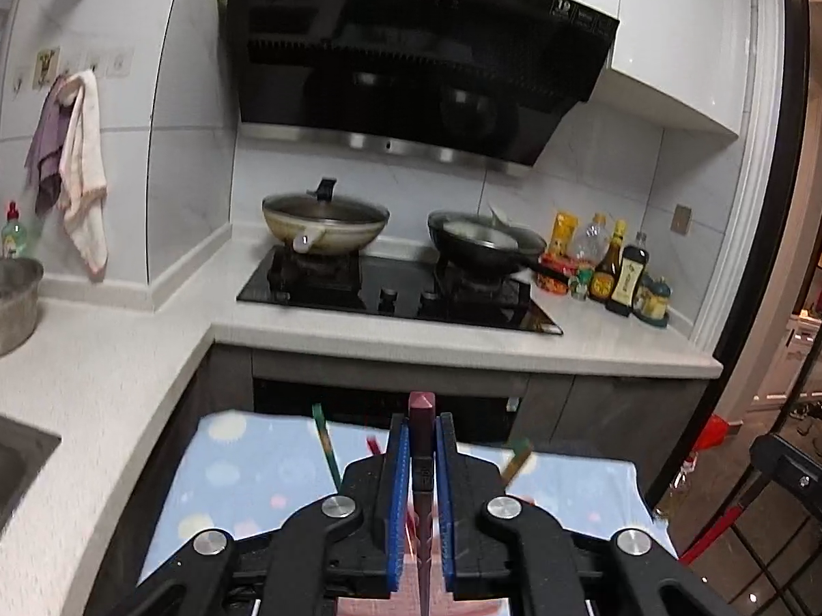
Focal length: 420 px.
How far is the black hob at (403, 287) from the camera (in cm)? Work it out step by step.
Real size ~ 72.5 cm
Opposite edges: (254, 271), (533, 301)
Apparent size = sqrt((533 - 254)**2 + (301 - 271)**2) = 281 px
Depth = focal length * real size / apparent size = 420 * 72.5 / 281 = 108.4 cm
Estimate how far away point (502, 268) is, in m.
1.038
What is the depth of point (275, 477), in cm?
50.7
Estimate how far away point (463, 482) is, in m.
0.089
